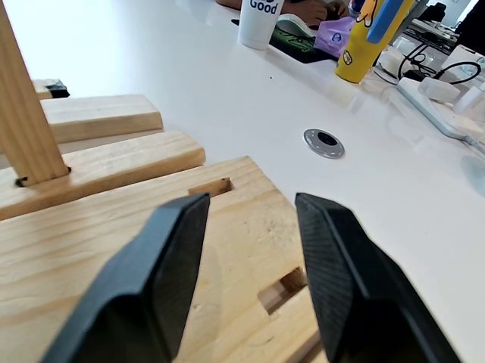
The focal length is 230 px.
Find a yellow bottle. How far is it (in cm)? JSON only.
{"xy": [380, 19], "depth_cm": 40.6}
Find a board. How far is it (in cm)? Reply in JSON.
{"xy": [54, 249], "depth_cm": 11.3}
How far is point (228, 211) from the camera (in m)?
0.16
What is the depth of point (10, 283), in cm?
9.9
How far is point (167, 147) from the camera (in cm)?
18.4
